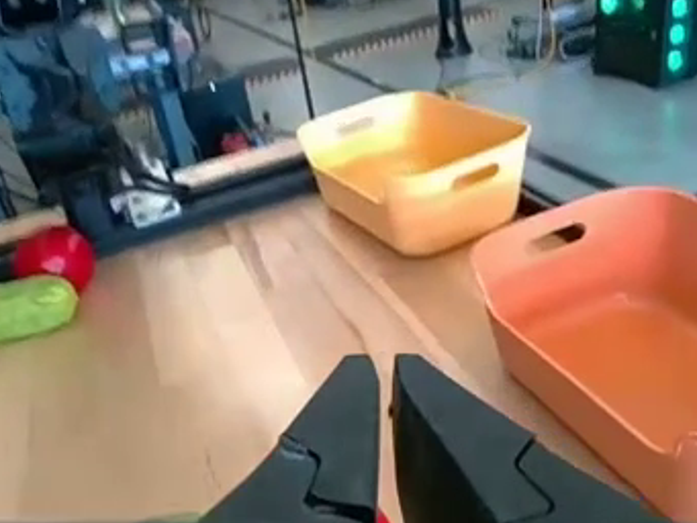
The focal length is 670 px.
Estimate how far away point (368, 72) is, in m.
4.445
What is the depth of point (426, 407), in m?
0.085
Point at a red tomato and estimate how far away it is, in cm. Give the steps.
Pixel: (56, 252)
Edges: (18, 246), (94, 264)
Span in the image = sqrt((94 - 18)^2 + (264 - 246)^2) = 78 px
Actual span: about 6.7 cm
Distance = focal length * actual span / span in the image = 670 * 6.7 / 78 = 57.6 cm
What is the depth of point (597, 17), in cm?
347.8
